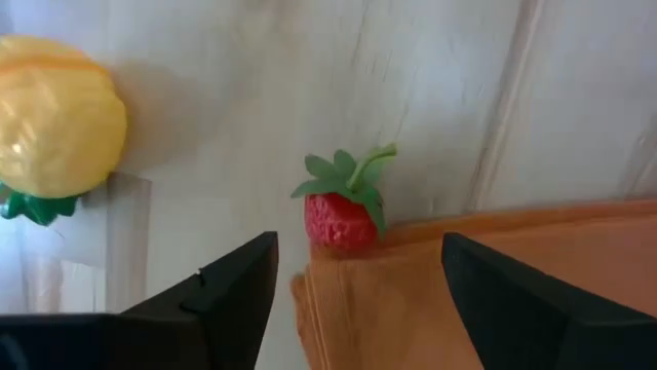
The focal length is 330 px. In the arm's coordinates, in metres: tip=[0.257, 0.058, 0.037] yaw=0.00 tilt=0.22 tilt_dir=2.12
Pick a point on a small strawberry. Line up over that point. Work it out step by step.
Small strawberry: at (341, 204)
Spot straight below the gripper: (362, 235)
Gap right in the image ≈ -0.008 m
Gap up in the image ≈ 0.011 m
Image right, in the arm's axes = (cos(yaw), sin(yaw)) = (cos(0.00), sin(0.00)) = (1.000, 0.000)
Image up, in the arm's axes = (-sin(yaw), cos(yaw)) = (0.000, 1.000)
Move = gap right × image right + gap up × image up = -0.008 × (1.000, 0.000) + 0.011 × (0.000, 1.000) = (-0.008, 0.011) m
New position = tip + move = (0.257, 0.058) + (-0.008, 0.011) = (0.249, 0.069) m
Length of the move = √((-0.008)² + 0.011²) = 0.014 m
Lined up already (within 0.02 m)? 0.014 < 0.02, so yes
